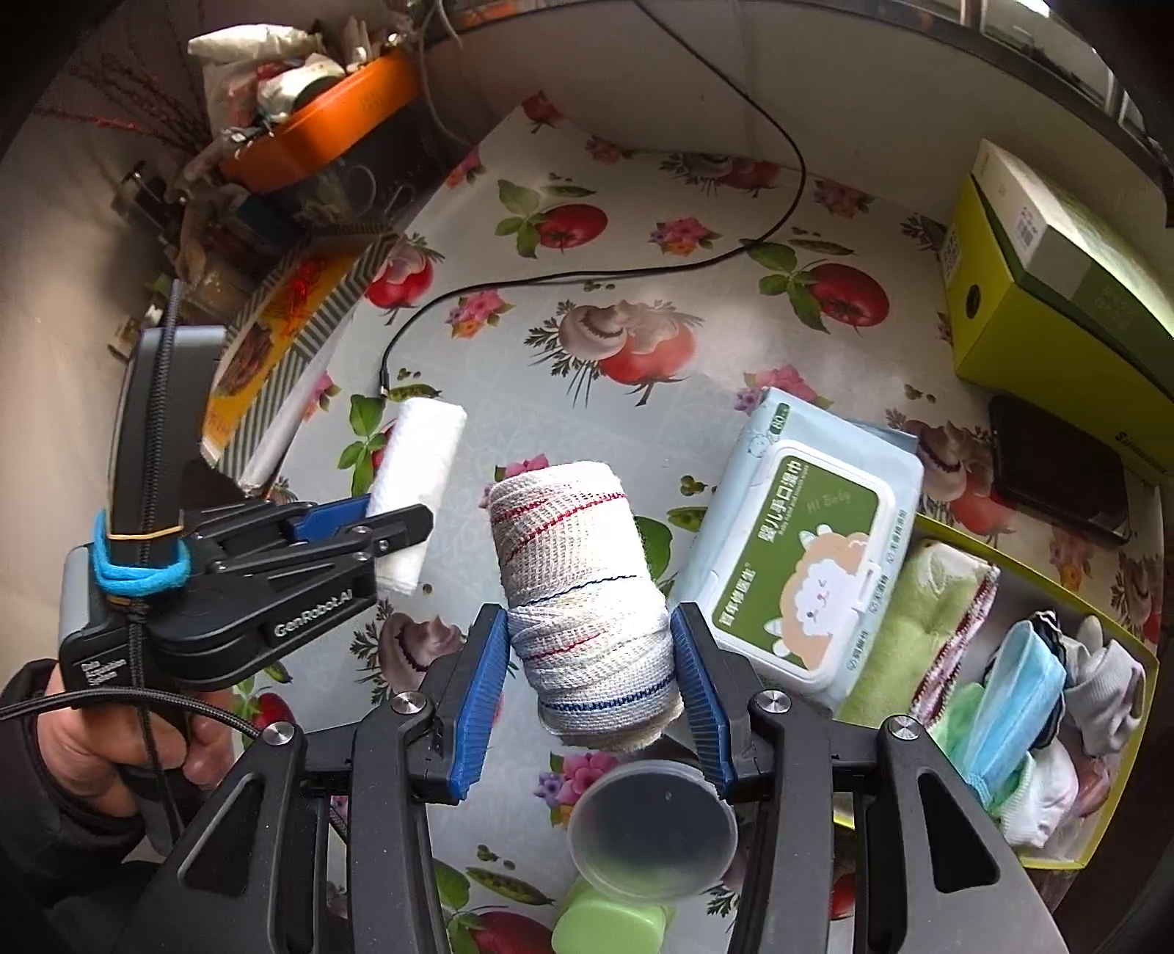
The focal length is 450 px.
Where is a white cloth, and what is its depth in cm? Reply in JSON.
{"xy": [588, 617], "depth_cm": 10.7}
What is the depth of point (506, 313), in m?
0.334
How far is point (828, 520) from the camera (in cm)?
16.4
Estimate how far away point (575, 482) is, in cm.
11.8
